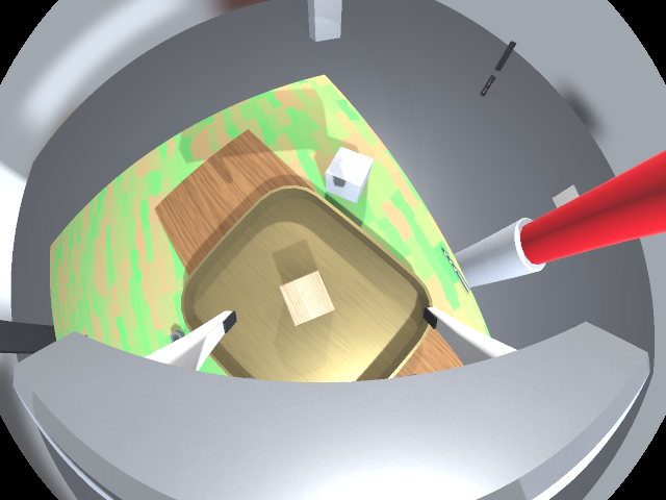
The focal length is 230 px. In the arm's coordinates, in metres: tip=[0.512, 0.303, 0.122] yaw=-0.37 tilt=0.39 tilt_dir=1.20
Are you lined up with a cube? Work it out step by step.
Cube: pixel (306, 298)
Going straight down, the gripper lands at: (329, 312)
Offset right in the image ~ -0.023 m
Offset up in the image ~ 0.016 m
Image right, in the arm's axes = (cos(yaw), sin(yaw)) = (cos(-0.37), sin(-0.37)) = (0.932, -0.362)
Image up, in the arm's axes = (-sin(yaw), cos(yaw)) = (0.362, 0.932)
Move = offset right * image right + offset up * image up = -0.023 * (0.932, -0.362) + 0.016 * (0.362, 0.932) = (-0.016, 0.023) m
New position = tip + move = (0.512, 0.303) + (-0.016, 0.023) = (0.496, 0.326) m
Distance to move = sqrt((-0.016)**2 + 0.023**2) = 0.028 m
Lined up (within 0.02 m)? 0.028 >= 0.02, so no
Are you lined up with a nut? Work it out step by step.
Nut: pixel (175, 335)
Going straight down, the gripper lands at: (329, 312)
Offset right in the image ~ -0.211 m
Offset up in the image ~ -0.041 m
Image right, in the arm's axes = (cos(yaw), sin(yaw)) = (cos(-0.37), sin(-0.37)) = (0.932, -0.362)
Image up, in the arm's axes = (-sin(yaw), cos(yaw)) = (0.362, 0.932)
Move = offset right * image right + offset up * image up = -0.211 * (0.932, -0.362) + (-0.041) * (0.362, 0.932) = (-0.211, 0.038) m
New position = tip + move = (0.512, 0.303) + (-0.211, 0.038) = (0.301, 0.341) m
Distance to move = sqrt((-0.211)**2 + 0.038**2) = 0.214 m
Lined up (within 0.02 m)? 0.214 >= 0.02, so no
